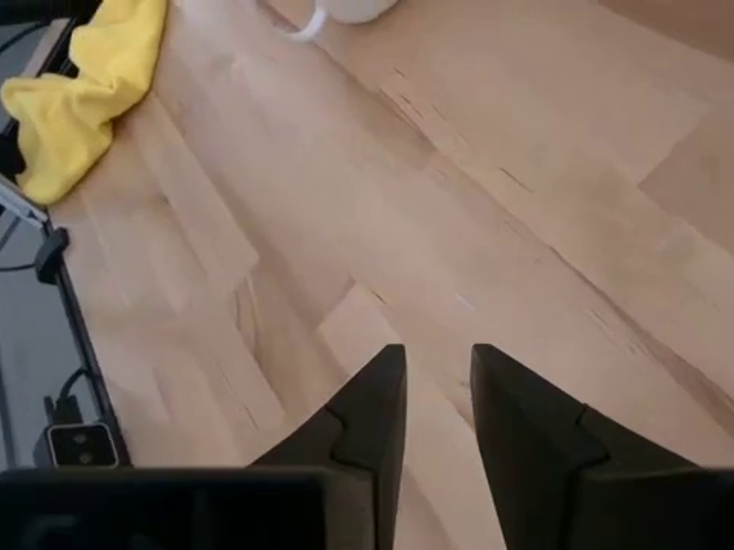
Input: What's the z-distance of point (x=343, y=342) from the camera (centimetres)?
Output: It's about 30.5 cm away.
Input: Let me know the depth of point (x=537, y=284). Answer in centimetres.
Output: Its depth is about 24.3 cm.
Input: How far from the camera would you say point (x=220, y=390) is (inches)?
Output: Approximately 14.2 in.
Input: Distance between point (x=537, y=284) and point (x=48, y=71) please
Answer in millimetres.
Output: Around 660 mm.
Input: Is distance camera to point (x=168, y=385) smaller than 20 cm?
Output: No.
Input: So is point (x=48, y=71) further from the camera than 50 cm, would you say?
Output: Yes.
